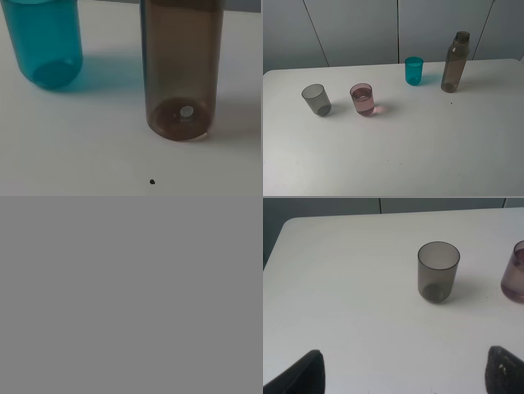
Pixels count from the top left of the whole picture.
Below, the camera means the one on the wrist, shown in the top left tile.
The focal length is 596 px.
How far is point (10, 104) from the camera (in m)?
0.580
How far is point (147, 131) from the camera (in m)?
0.546
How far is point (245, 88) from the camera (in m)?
0.585
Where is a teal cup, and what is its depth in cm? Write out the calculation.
Location: (42, 25)
Opposite edges: (9, 31), (78, 23)
Apparent span = sqrt((78 - 9)^2 + (31 - 23)^2) = 69 px
Actual span: about 6.4 cm
Distance from the camera = focal length * actual span / apparent span = 596 * 6.4 / 69 = 55.3 cm
